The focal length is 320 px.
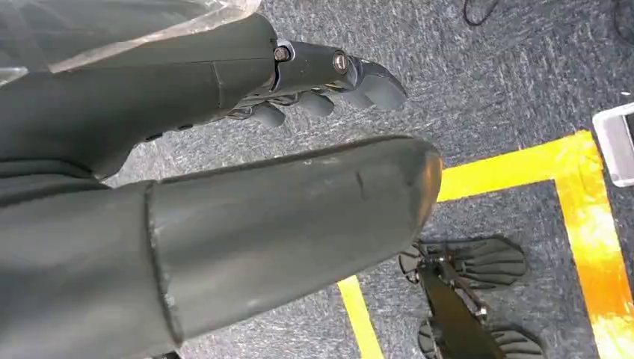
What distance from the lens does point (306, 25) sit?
69.6cm

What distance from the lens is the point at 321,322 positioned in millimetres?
892

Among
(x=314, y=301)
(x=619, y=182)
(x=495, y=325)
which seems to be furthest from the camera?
(x=314, y=301)

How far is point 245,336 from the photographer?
107.3cm

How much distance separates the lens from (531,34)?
50.6 cm

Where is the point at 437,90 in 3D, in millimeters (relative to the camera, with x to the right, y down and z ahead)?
(209, -176, 595)

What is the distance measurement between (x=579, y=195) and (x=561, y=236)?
7.7cm

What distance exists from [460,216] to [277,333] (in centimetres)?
67.9

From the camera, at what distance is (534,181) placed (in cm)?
54.7

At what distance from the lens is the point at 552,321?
584mm

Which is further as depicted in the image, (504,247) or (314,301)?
(314,301)

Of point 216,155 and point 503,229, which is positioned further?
point 216,155

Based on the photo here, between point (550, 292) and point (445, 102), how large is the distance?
0.393 meters

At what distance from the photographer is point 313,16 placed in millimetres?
683

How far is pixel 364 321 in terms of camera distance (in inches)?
32.20

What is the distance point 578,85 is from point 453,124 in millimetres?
189

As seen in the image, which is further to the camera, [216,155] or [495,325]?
[216,155]

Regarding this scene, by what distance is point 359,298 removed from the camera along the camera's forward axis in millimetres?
807

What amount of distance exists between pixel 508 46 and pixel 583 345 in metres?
0.540

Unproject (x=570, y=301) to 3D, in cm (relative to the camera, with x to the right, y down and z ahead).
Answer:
(43.4, 20.4, 56.3)

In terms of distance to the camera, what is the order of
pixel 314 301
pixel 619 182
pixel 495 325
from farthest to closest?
pixel 314 301 → pixel 495 325 → pixel 619 182

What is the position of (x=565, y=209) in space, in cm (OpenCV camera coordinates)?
(40.4, 4.1, 53.5)

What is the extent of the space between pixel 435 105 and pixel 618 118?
0.268m
